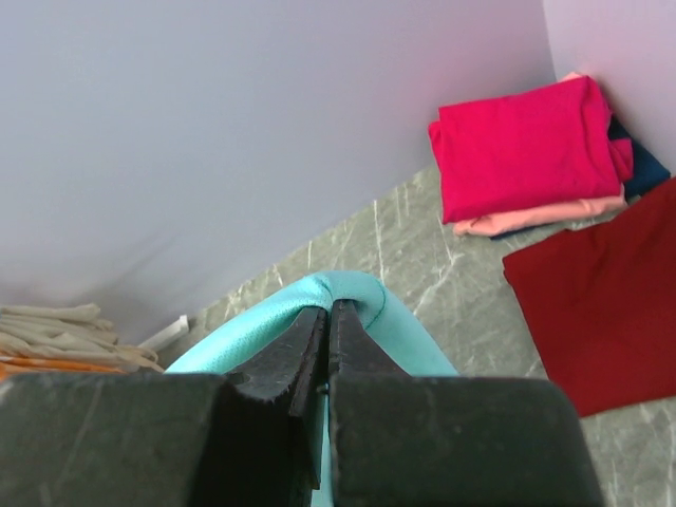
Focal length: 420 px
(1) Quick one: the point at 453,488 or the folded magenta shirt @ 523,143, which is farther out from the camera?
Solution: the folded magenta shirt @ 523,143
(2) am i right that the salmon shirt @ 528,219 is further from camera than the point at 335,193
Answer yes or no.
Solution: no
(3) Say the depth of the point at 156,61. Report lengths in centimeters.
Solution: Approximately 50.9 centimeters.
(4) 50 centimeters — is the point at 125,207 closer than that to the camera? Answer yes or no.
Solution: no
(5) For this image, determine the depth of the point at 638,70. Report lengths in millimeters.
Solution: Somewhere near 462 millimeters.
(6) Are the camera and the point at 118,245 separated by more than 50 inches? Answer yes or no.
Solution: no
